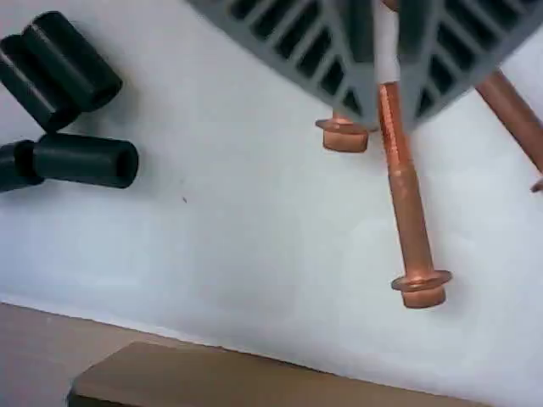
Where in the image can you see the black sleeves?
(86, 160)

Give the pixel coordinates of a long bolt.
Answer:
[407,213]

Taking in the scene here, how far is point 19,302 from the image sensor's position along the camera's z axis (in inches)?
8.14
